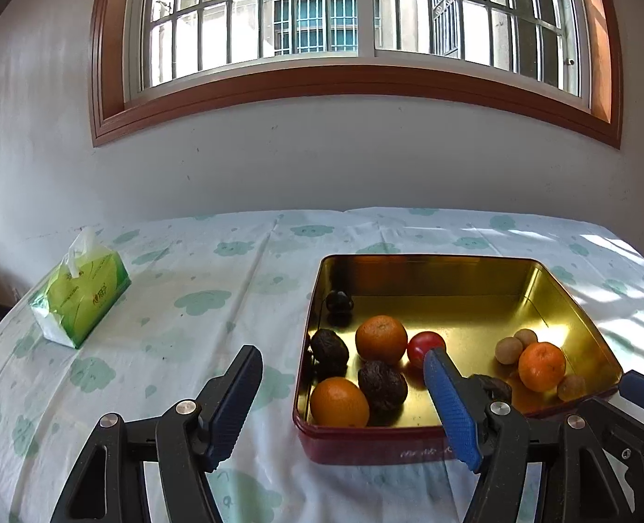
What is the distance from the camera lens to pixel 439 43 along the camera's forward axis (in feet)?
1.973

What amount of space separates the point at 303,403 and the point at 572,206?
851 mm

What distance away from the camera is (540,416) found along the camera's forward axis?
10.6 cm

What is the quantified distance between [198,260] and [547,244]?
0.561 m

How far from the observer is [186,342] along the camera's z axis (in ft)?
0.794

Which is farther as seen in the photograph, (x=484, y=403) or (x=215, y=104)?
(x=215, y=104)

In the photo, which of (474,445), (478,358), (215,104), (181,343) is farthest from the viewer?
(215,104)

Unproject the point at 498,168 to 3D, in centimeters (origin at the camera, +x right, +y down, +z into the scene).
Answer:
(41.1, -22.6, 55.6)

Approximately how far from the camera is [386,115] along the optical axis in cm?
53.8

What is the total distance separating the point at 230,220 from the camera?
49.3 centimetres

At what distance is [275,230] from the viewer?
44.8 cm

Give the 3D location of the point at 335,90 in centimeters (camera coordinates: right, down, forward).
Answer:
(2.2, -35.4, 51.8)

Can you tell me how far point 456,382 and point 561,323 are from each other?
0.214m

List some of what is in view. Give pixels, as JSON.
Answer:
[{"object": "green tissue pack", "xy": [82, 301]}, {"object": "small red fruit", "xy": [427, 347]}]

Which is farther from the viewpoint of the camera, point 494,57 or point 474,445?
point 494,57

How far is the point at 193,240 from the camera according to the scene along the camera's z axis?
0.442 meters

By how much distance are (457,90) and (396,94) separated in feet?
0.448

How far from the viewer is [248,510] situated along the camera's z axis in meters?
0.116
